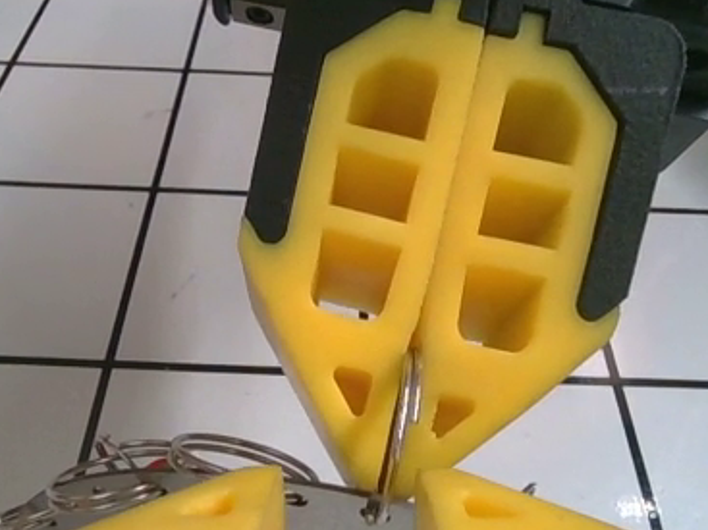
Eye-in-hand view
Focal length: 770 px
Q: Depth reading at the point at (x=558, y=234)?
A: roughly 0.101 meters
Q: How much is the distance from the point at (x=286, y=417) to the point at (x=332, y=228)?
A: roughly 0.200 meters
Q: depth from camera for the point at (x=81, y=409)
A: roughly 0.283 meters
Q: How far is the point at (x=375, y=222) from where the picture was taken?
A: roughly 0.099 meters
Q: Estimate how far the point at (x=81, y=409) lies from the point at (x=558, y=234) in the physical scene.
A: roughly 0.230 meters
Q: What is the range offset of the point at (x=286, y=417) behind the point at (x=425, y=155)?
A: roughly 0.189 meters
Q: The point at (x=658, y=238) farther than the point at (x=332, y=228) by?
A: roughly 0.263 meters
